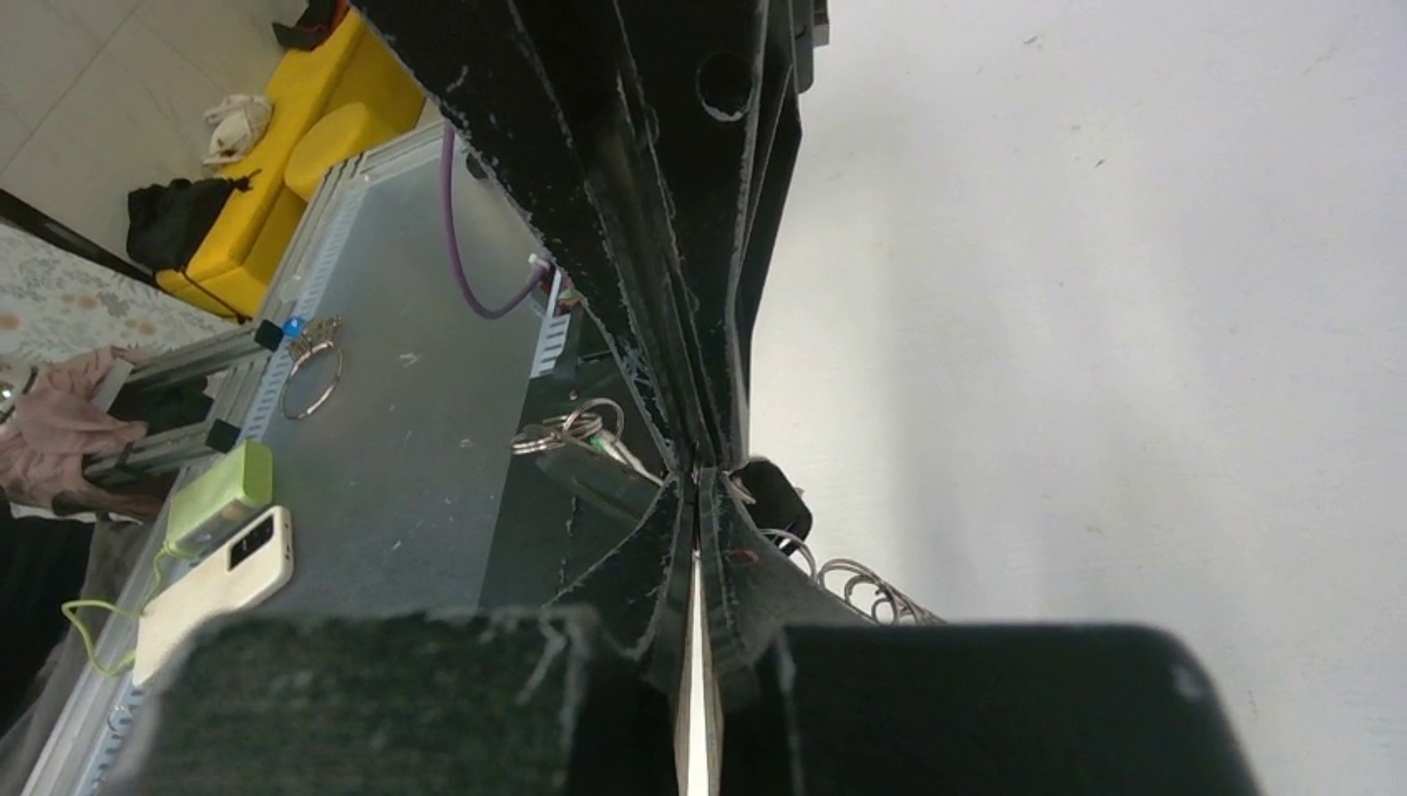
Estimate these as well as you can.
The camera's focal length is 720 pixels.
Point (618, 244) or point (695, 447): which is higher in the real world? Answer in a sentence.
Point (618, 244) is higher.

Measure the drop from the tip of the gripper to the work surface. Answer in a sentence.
The tips are 23.4 cm up.

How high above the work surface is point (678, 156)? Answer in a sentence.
Its height is 29.5 cm.

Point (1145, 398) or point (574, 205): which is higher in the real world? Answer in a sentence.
Point (574, 205) is higher.

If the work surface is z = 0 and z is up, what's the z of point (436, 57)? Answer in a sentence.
It's 32.2 cm up.

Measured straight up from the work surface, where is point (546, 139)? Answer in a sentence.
It's 30.6 cm up.

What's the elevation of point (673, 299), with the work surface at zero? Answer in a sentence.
It's 27.5 cm up.

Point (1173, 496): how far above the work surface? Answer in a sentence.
Its height is 0.0 cm.

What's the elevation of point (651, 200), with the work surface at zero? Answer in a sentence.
It's 29.1 cm up.

